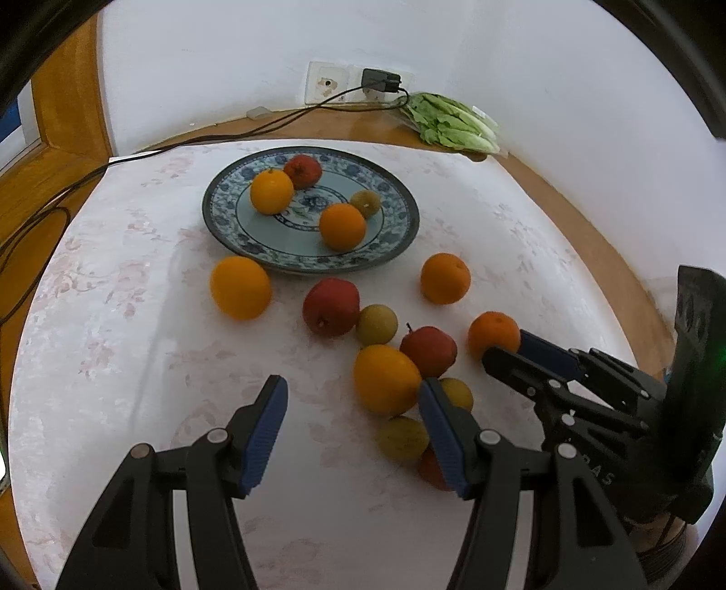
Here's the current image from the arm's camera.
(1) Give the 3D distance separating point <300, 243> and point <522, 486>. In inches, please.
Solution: roughly 7.3 in
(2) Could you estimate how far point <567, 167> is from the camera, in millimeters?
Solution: Estimated at 412 mm.
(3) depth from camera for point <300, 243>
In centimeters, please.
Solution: About 19.0 cm from the camera.
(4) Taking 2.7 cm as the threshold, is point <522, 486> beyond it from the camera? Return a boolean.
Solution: true
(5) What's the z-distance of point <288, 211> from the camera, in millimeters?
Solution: Point <288, 211> sits about 207 mm away.
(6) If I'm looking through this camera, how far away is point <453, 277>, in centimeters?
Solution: About 16.7 cm from the camera.
